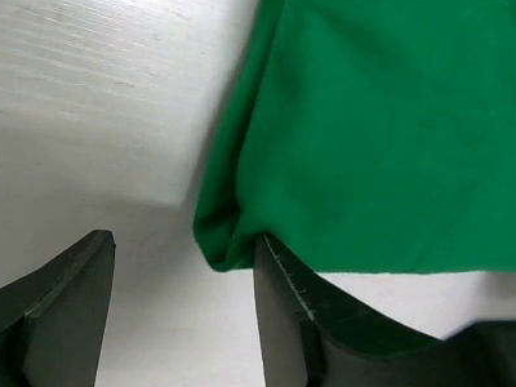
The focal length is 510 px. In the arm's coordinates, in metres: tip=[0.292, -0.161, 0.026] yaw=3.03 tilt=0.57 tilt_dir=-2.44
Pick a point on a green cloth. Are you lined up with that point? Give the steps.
Green cloth: pixel (422, 120)
Going straight down, the gripper lands at: (161, 216)
Gap right in the picture: about 0.092 m
Gap up in the picture: about 0.023 m
Picture right, in the arm's axes = (cos(yaw), sin(yaw)) = (cos(3.03), sin(3.03)) = (-0.994, 0.111)
Picture up, in the arm's axes = (-sin(yaw), cos(yaw)) = (-0.111, -0.994)
Move = gap right * picture right + gap up * picture up = 0.092 * (-0.994, 0.111) + 0.023 * (-0.111, -0.994) = (-0.094, -0.013) m
New position = tip + move = (0.292, -0.161) + (-0.094, -0.013) = (0.198, -0.174) m
Distance to move = sqrt((-0.094)^2 + (-0.013)^2) = 0.095 m
Lined up (within 0.02 m)? 0.095 >= 0.02, so no
